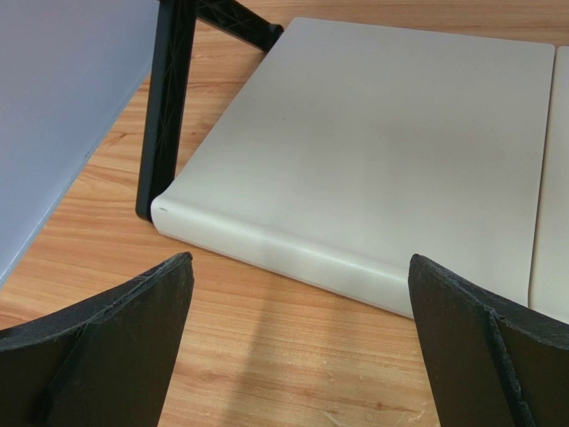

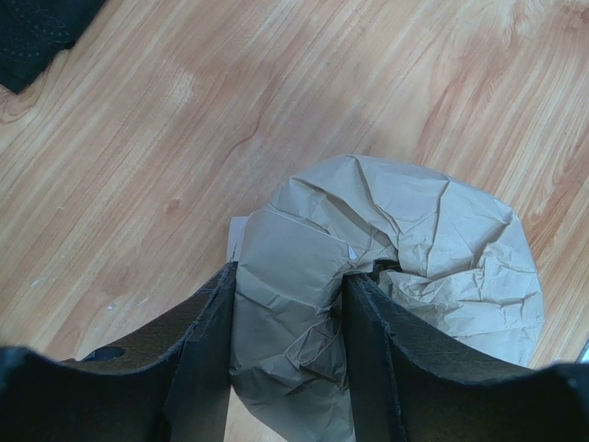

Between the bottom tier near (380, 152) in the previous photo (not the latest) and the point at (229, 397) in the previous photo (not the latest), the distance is 18.0 cm.
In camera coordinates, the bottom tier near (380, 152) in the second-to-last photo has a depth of 26.4 cm.
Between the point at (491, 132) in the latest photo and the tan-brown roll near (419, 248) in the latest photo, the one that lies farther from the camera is the point at (491, 132) in the latest photo.
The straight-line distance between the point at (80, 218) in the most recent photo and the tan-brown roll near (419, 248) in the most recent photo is 18.0 cm.
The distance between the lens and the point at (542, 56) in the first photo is 29.6 cm.
